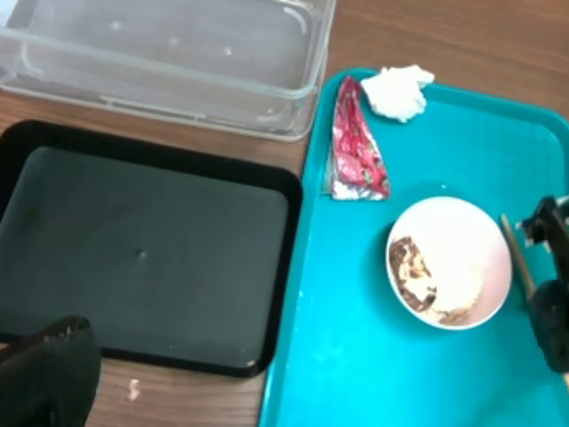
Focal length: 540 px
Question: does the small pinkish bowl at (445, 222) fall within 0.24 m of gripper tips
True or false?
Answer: False

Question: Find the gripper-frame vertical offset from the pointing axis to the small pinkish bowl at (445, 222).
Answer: Down 0.216 m

